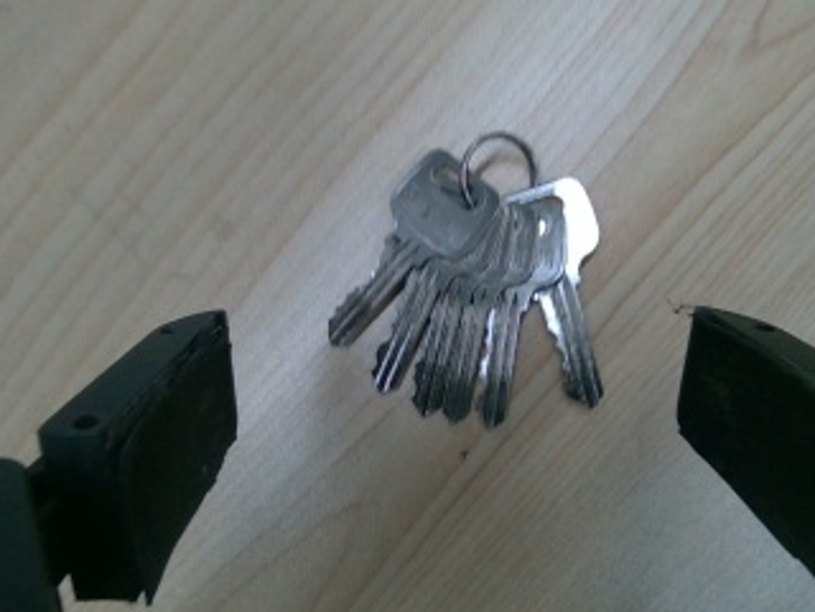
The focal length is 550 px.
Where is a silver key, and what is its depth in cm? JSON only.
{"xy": [439, 225], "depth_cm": 13.1}
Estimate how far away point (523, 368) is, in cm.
12.9
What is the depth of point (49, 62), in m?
0.15
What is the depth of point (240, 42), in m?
0.14
